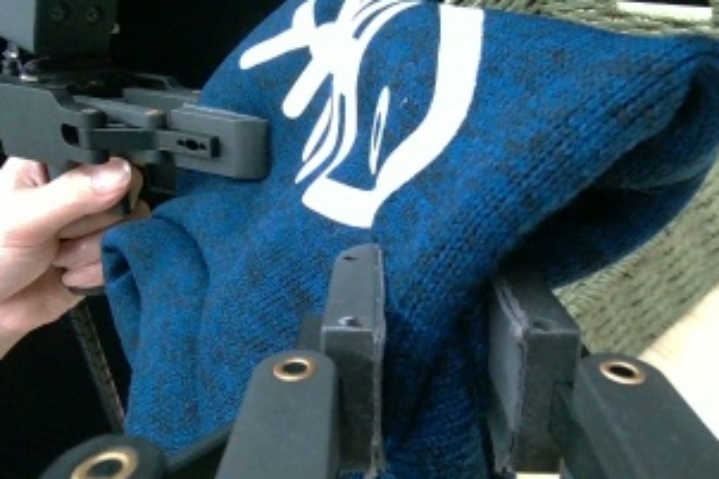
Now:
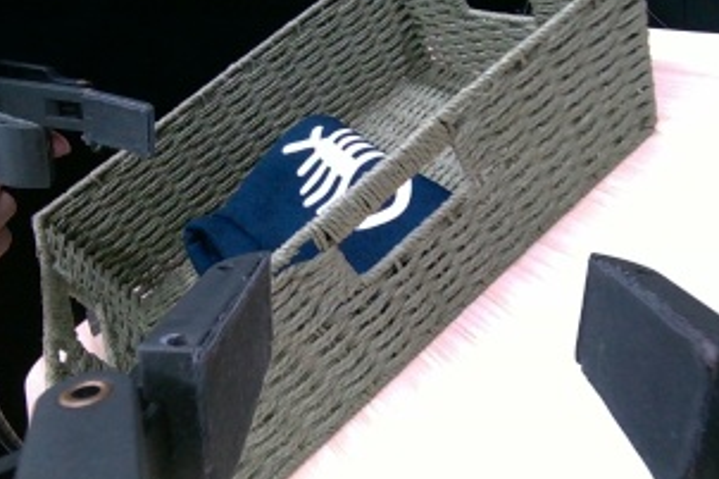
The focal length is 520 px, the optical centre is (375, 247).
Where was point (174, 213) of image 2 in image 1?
hidden
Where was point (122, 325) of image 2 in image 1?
hidden
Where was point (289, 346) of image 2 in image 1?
hidden
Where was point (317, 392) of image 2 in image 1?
hidden
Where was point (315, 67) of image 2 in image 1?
hidden
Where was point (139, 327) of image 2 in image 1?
hidden
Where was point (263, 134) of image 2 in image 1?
hidden
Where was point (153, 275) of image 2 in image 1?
hidden
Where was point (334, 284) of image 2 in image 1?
hidden
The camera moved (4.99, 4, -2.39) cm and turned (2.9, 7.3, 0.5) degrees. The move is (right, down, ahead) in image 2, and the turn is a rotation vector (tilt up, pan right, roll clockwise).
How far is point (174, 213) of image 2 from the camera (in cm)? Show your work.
Match in image 1: hidden, so can't triangulate
Depth ≈ 46.0 cm
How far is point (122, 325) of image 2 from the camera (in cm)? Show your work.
Match in image 1: hidden, so can't triangulate
Depth ≈ 38.1 cm
